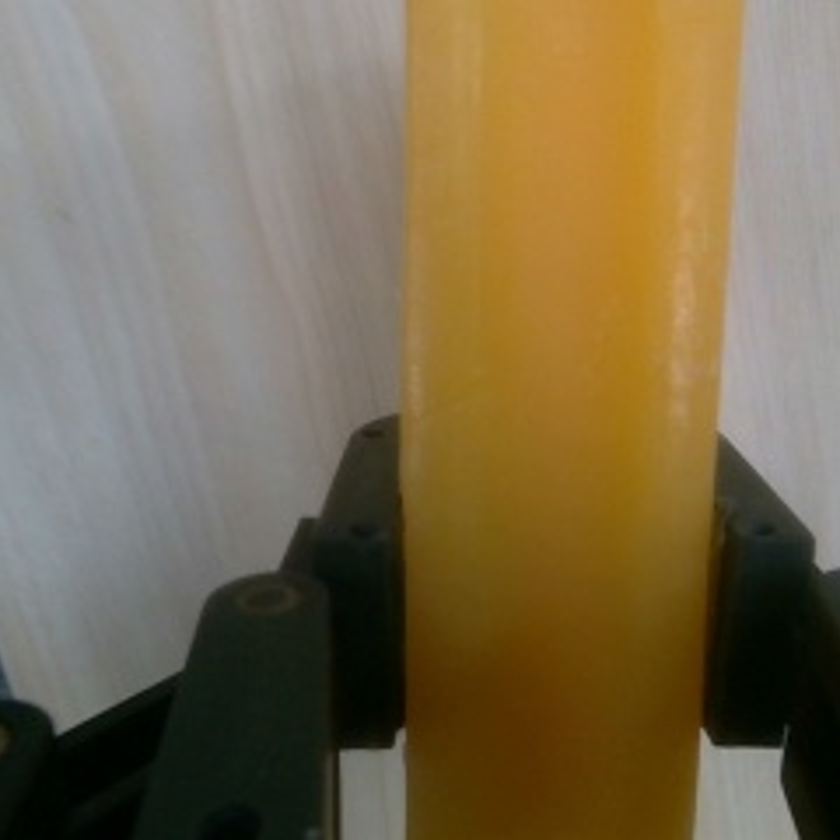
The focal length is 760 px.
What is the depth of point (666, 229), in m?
0.070
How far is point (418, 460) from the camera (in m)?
0.077
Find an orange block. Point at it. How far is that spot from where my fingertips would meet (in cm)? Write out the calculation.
Where the fingertips would meet: pixel (521, 463), depth ≈ 11.2 cm
Orange block: pixel (568, 351), depth ≈ 7.1 cm
Ahead = object depth - fingertip depth = 7.1 - 11.2 = -4.1 cm
Right of the fingertips ≈ 0.1 cm
Down from the fingertips ≈ -1.3 cm
Straight-line distance = sqrt(ahead^2 + right^2 + down^2) = sqrt((-4.1)^2 + 0.1^2 + (-1.3)^2) = 4.3 cm
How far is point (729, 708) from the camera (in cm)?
7.8
